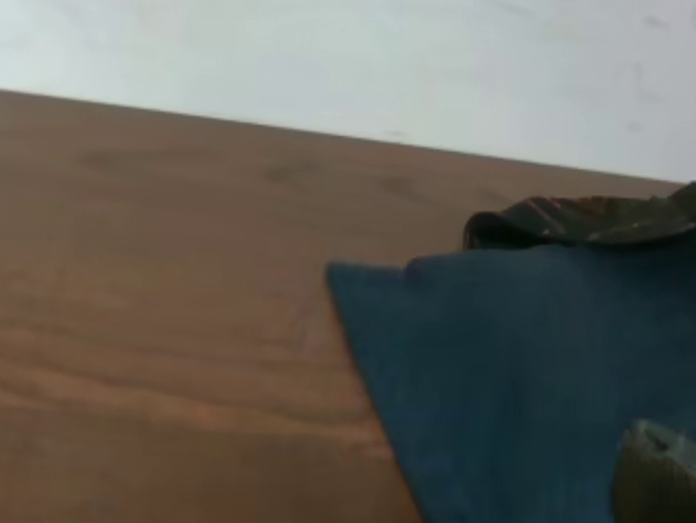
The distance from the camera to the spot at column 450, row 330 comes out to 0.401 m.
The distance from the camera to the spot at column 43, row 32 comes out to 0.548 m.
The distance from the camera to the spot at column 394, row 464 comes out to 0.327 m.
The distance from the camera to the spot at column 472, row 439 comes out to 0.341 m.
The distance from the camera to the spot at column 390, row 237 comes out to 0.489 m.
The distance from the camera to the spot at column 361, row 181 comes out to 0.549 m.
